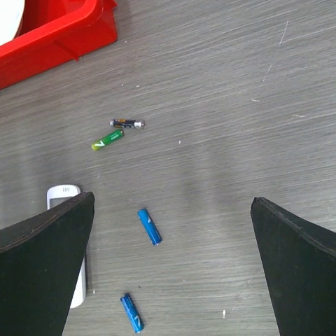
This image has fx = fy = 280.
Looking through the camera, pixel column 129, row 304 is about 12.4 inches away.
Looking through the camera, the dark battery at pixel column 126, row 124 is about 13.1 inches away.
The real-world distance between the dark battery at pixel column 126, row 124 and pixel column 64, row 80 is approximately 4.8 inches.
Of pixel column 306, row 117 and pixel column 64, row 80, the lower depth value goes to pixel column 306, row 117.
